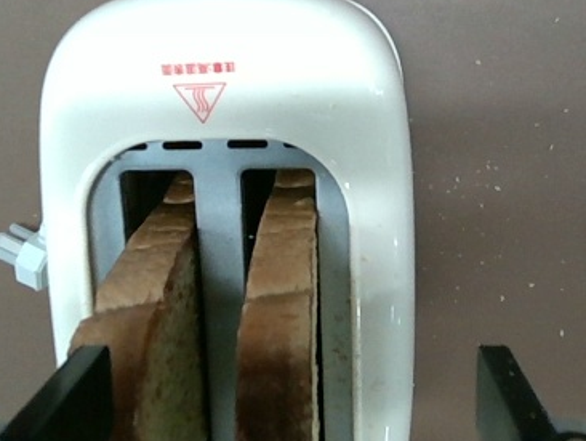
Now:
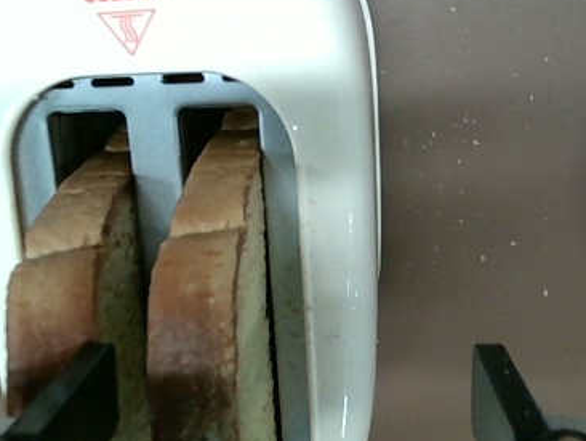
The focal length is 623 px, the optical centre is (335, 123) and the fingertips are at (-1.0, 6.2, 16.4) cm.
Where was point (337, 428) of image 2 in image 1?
out of view
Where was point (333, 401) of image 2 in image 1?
out of view
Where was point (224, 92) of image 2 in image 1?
[284, 157]
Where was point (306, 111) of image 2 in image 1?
[359, 177]
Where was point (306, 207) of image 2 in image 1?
[358, 264]
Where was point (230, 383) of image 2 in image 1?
[308, 436]
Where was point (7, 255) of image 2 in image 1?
[77, 303]
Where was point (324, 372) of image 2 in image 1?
[369, 416]
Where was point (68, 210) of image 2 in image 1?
[135, 267]
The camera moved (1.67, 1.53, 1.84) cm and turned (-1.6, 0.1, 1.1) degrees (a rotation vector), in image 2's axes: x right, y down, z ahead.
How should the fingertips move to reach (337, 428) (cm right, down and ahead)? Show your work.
In image 1: out of view, so can't triangulate
Estimated depth ≈ 20.6 cm
Right of the camera = (x - centre x) * depth / focal length = (337 - 335) * 20.6 / 623 = 0.1 cm
Down from the camera = (y - centre y) * depth / focal length = (428 - 123) * 20.6 / 623 = 10.1 cm
Offset = (right, down, depth) - fingertips = (0.1, 10.1, 20.6) - (-1.0, 6.2, 16.4) = (1.1, 3.9, 4.2) cm
Between the fingers? no
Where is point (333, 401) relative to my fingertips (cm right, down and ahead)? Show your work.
In image 1: out of view, so can't triangulate
Estimated depth ≈ 20.3 cm
Right of the camera = (x - centre x) * depth / focal length = (333 - 335) * 20.3 / 623 = -0.1 cm
Down from the camera = (y - centre y) * depth / focal length = (401 - 123) * 20.3 / 623 = 9.1 cm
Offset = (right, down, depth) - fingertips = (-0.1, 9.1, 20.3) - (-1.0, 6.2, 16.4) = (0.9, 2.9, 3.9) cm
Between the fingers? no
